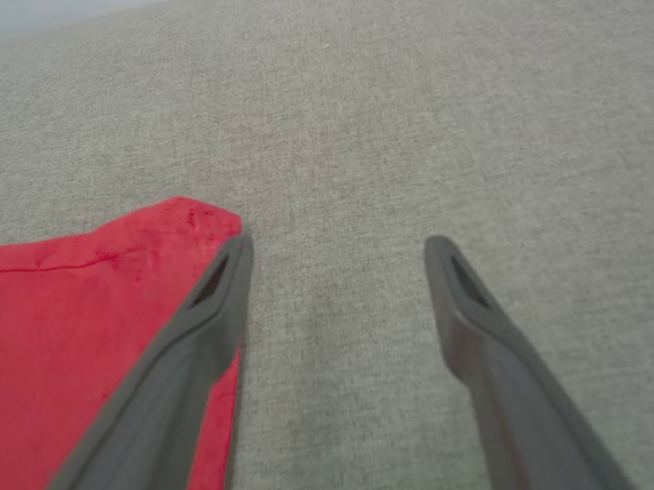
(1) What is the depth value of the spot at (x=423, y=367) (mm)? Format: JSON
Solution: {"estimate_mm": 134}
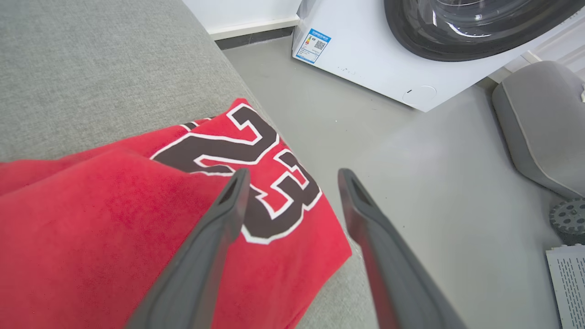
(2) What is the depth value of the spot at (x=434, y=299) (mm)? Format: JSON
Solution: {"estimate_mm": 53}
